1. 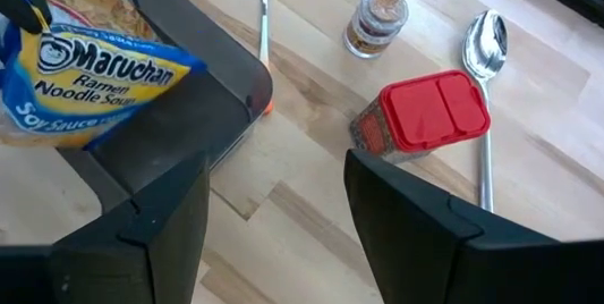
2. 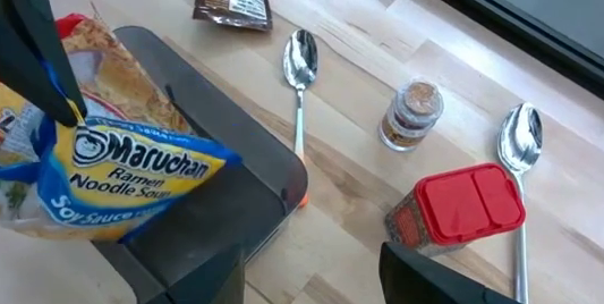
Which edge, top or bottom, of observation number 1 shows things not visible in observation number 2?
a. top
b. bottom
b. bottom
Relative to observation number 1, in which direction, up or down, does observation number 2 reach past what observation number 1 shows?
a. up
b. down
a. up
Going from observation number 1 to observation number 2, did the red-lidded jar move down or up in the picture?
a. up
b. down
b. down
